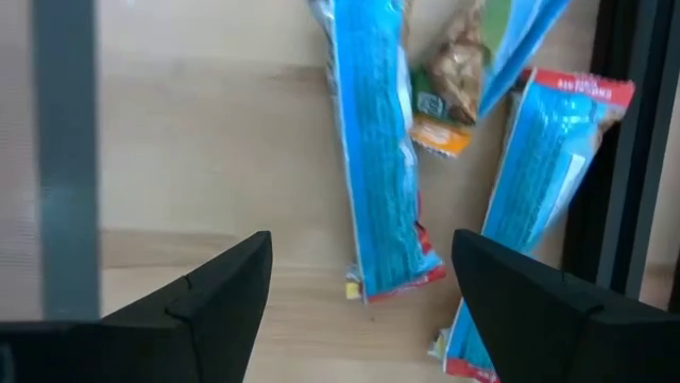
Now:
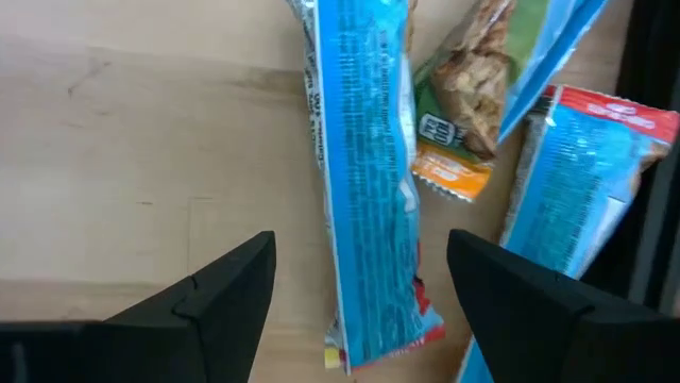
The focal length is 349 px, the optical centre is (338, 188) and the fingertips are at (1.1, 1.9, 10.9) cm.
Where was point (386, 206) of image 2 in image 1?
[389, 160]
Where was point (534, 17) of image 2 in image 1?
[502, 15]
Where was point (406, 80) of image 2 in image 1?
[403, 66]
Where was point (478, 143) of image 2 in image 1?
[462, 112]
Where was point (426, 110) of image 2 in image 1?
[421, 90]
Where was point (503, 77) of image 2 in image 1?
[479, 61]
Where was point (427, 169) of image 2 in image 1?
[423, 136]
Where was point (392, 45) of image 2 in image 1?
[390, 40]
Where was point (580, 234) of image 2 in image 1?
[550, 184]
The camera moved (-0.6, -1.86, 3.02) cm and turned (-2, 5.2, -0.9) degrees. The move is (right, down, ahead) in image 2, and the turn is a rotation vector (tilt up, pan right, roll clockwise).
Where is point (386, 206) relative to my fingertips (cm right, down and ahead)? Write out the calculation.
Match in image 1: (389, 160)
Lens distortion: small
Corrected for the turn = (389, 160) rotated by (2, -5.2, 0.9) degrees = (358, 149)
Parallax in y = 149 - 206 = -57 px
Pixels from centre = 149 - 188 = -39 px
Depth = (focal length * move down - pixels from centre * move ahead) / parallax = (349 * (-1.86) - (-39) * 3.02) / (-57) = (-649.14 - (-117.78)) / (-57) = -531.36 / (-57) = 9.3 cm
Right of the camera = (x - centre x) * depth / focal length = (386 - 338) * 9.3 / 349 = 1.3 cm
Down from the camera = (y - centre y) * depth / focal length = (206 - 188) * 9.3 / 349 = 0.5 cm
From the fingertips = (right, down, depth) - fingertips = (1.3, 0.5, 9.3) - (1.1, 1.9, 10.9) = (0.2, -1.4, -1.6) cm
Between the fingers? no
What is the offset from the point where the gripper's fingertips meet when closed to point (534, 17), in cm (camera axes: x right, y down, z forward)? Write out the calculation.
Match in image 1: (502, 15)
Lens distortion: small
Corrected for the turn = (502, 15) rotated by (2, -5.2, 0.9) degrees = (470, 9)
Parallax in x = 470 - 534 = -64 px
Pixels from centre = 470 - 338 = 132 px
Depth = (focal length * move right - pixels from centre * move ahead) / parallax = (349 * (-0.6) - 132 * 3.02) / (-64) = (-209.4 - 398.64) / (-64) = -608.04 / (-64) = 9.5 cm
Right of the camera = (x - centre x) * depth / focal length = (534 - 338) * 9.5 / 349 = 5.3 cm
Down from the camera = (y - centre y) * depth / focal length = (17 - 188) * 9.5 / 349 = -4.7 cm
From the fingertips = (right, down, depth) - fingertips = (5.3, -4.7, 9.5) - (1.1, 1.9, 10.9) = (4.2, -6.6, -1.4) cm
Between the fingers? no
